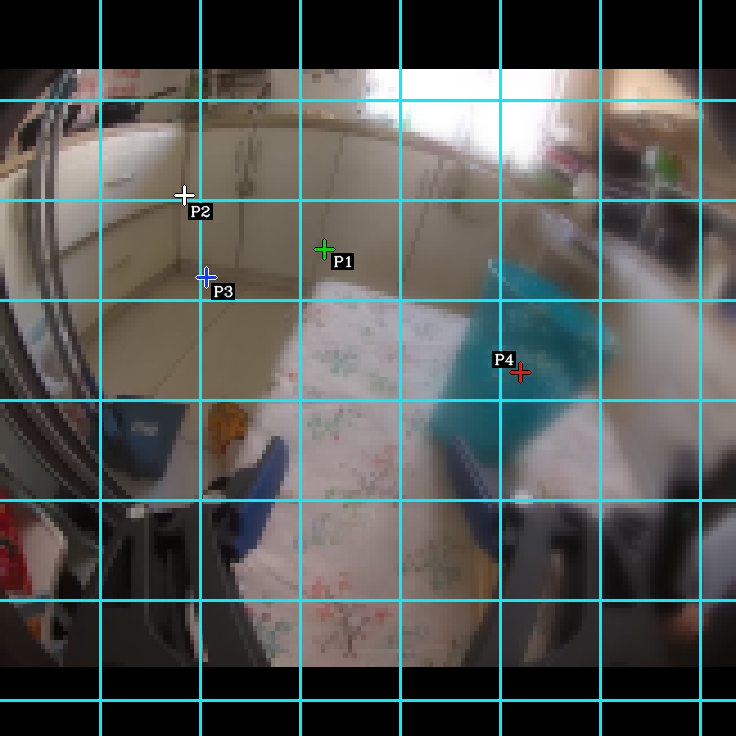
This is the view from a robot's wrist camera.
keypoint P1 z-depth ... 1.087 m.
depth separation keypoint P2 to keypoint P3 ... 0.272 m.
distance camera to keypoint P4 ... 0.168 m.
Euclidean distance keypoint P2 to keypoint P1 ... 0.738 m.
